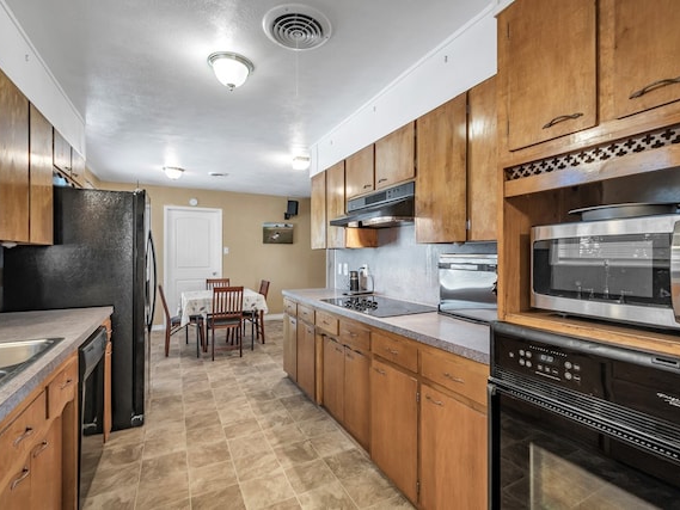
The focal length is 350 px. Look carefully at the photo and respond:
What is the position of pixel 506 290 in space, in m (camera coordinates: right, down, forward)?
(0.60, 0.13, 1.26)

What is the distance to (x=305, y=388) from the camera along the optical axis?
311cm

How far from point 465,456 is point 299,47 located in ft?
7.45

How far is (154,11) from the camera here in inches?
71.0

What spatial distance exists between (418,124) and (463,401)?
165 centimetres

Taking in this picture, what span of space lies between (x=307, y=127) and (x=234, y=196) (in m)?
3.67

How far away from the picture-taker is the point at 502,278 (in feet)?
4.16

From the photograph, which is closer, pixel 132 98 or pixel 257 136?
pixel 132 98

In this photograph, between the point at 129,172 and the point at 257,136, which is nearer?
the point at 257,136

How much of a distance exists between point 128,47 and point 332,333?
7.28 ft

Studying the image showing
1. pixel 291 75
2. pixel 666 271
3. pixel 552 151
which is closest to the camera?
pixel 666 271

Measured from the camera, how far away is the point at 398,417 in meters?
1.84

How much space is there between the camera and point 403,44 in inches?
81.8

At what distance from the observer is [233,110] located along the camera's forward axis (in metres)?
3.02

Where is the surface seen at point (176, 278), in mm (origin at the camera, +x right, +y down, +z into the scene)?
(-2838, 414, 6194)

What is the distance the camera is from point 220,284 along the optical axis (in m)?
5.98

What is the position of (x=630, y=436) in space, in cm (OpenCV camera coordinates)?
(73, 45, 86)

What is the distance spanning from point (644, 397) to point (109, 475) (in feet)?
8.75

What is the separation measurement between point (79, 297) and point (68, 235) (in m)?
0.46

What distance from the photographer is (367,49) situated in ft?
6.94

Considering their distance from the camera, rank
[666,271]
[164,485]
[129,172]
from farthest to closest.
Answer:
1. [129,172]
2. [164,485]
3. [666,271]

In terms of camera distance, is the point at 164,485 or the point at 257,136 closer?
the point at 164,485

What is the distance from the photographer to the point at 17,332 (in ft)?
6.00
